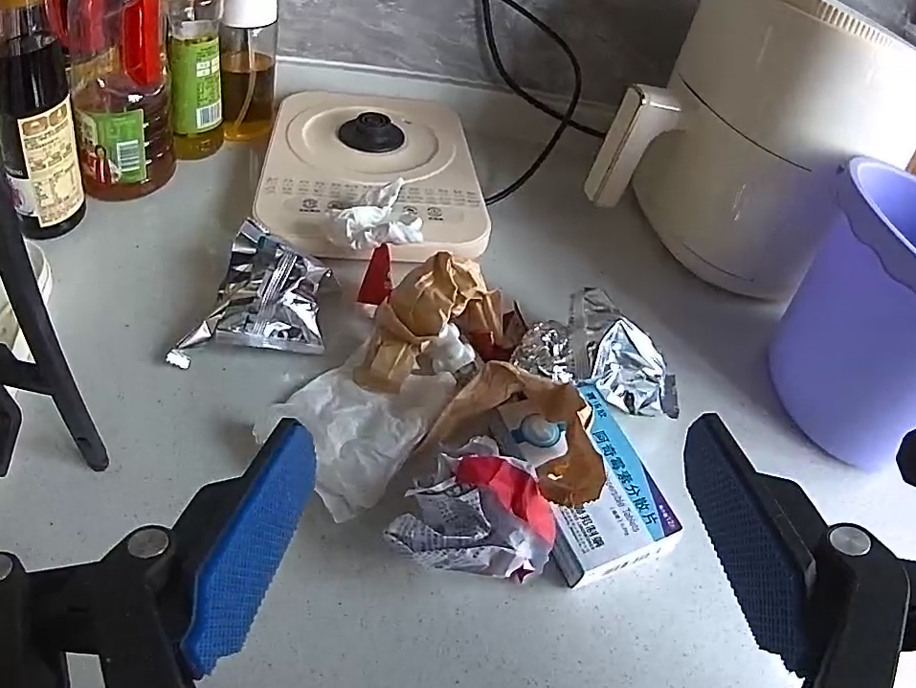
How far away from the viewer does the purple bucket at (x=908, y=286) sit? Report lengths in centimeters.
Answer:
26.3 centimeters
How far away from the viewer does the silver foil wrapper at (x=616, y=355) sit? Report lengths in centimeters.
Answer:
33.0 centimeters
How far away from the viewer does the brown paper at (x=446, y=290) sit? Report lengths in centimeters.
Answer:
31.0 centimeters
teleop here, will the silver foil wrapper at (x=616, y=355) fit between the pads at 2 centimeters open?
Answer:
no
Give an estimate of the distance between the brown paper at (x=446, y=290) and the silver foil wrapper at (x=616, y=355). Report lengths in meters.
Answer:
0.104 meters
